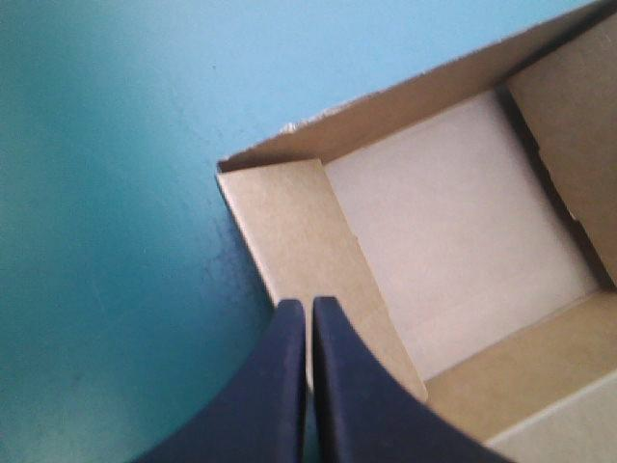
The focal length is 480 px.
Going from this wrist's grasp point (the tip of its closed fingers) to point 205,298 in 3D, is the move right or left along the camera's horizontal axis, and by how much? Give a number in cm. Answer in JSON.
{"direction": "left", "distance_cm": 7.3}

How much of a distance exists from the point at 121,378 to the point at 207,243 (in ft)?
0.356

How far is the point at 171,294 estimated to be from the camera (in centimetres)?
34.5

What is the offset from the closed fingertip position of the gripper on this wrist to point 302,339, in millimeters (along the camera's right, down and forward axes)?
(-2, -5, -23)

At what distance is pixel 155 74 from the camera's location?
37.8cm

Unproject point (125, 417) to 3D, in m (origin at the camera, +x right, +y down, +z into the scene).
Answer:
(-0.122, 0.143, 0.328)

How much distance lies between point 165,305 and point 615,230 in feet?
1.023

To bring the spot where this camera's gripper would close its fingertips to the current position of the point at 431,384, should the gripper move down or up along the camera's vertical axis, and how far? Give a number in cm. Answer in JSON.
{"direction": "down", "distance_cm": 9.0}

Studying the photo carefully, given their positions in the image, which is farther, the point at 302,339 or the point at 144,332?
the point at 144,332

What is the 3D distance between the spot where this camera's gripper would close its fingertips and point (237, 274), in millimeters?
237

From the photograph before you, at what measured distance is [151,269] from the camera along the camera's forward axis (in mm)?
348

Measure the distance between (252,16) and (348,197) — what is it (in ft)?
0.559

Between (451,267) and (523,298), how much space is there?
5.6 cm

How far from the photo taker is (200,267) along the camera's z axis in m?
0.350

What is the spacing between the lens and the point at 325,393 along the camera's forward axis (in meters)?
0.088

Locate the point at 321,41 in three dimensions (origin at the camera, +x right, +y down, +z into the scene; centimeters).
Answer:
(1.4, -13.7, 39.4)

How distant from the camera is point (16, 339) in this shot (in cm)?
33.3

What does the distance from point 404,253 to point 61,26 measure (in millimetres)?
321

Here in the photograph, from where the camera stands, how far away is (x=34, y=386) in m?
0.328

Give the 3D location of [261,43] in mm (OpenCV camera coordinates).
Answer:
(-35, -134, 390)

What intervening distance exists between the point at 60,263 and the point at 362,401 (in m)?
0.328

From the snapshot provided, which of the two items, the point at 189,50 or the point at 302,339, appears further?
the point at 189,50

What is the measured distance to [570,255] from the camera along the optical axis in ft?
1.189

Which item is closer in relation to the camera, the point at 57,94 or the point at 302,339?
the point at 302,339

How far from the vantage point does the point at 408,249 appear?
0.358 meters
